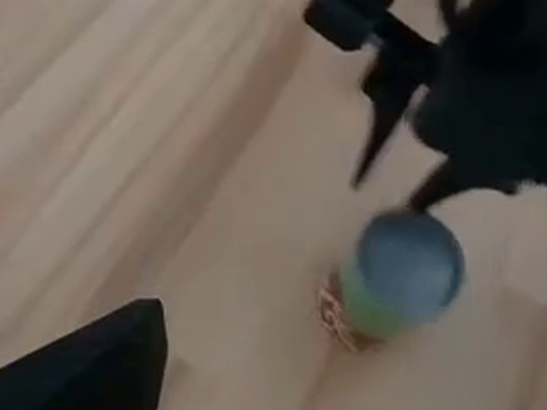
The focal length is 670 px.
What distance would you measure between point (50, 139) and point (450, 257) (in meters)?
0.27

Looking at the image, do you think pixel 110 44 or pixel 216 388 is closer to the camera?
pixel 216 388

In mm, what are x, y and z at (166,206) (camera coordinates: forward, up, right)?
(444, -1, -68)

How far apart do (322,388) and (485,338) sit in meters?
0.12

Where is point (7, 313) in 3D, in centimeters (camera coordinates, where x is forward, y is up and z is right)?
(39.3, -6.2, -14.9)

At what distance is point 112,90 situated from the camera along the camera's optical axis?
47.8 centimetres

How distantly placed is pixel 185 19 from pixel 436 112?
293mm

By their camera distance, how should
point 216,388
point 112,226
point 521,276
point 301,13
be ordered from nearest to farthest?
point 216,388 < point 112,226 < point 521,276 < point 301,13

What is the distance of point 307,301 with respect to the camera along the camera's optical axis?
0.43m

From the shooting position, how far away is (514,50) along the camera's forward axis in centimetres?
27.2

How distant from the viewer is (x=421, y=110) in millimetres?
290

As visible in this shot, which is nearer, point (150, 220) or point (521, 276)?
point (150, 220)

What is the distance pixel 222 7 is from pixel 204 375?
291 millimetres

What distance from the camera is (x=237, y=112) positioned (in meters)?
0.49

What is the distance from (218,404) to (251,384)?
23 mm

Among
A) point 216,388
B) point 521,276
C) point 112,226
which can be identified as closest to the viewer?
point 216,388

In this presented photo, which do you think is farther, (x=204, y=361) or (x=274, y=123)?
(x=274, y=123)

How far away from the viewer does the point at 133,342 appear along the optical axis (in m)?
0.09

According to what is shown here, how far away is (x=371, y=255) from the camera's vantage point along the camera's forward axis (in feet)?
1.15

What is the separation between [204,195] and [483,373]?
0.22 m

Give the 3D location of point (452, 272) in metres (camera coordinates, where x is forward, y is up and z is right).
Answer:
(0.354, -0.036, 0.097)

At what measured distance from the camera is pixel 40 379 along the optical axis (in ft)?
0.25

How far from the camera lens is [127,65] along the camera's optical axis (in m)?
0.49
